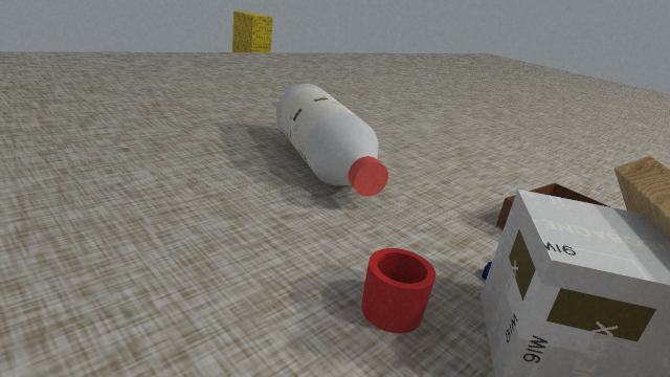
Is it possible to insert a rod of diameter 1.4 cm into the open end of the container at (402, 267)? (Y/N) Y
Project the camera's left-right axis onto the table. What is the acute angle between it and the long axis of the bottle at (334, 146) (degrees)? Roughly 69°
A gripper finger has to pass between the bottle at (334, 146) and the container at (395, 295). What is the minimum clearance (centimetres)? Roughly 9.2 cm
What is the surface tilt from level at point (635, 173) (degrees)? Roughly 35°
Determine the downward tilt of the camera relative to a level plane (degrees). Roughly 25°
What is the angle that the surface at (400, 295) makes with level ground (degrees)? Roughly 89°
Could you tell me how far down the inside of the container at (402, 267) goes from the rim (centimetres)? Roughly 2.9 cm
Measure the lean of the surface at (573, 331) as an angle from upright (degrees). Roughly 0°
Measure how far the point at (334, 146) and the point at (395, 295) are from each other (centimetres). Roughly 16.6 cm
